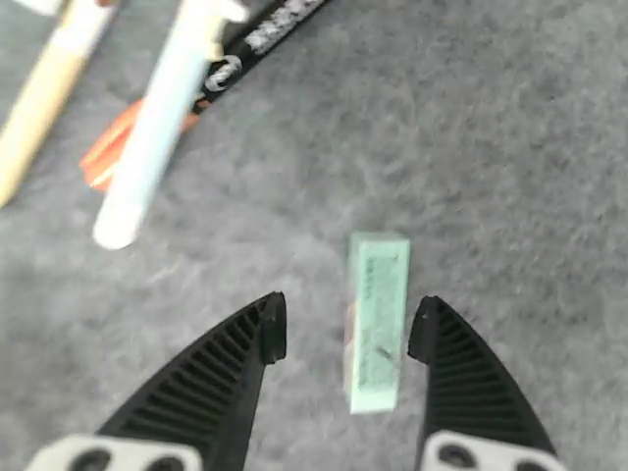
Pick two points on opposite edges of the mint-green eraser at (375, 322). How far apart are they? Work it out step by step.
Real span: about 2.1 cm
Edges: (346, 321), (405, 325)
Apparent span = sqrt((405 - 346)^2 + (325 - 321)^2) = 59 px
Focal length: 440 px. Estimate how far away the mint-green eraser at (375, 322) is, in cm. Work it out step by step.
Distance = focal length * real span / apparent span = 440 * 2.1 / 59 = 15.7 cm
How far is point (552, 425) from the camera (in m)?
0.170
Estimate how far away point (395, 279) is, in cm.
14.6
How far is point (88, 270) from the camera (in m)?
0.167
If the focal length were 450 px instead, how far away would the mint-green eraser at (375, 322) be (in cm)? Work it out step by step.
Distance = focal length * real span / apparent span = 450 * 2.1 / 59 = 16.0 cm
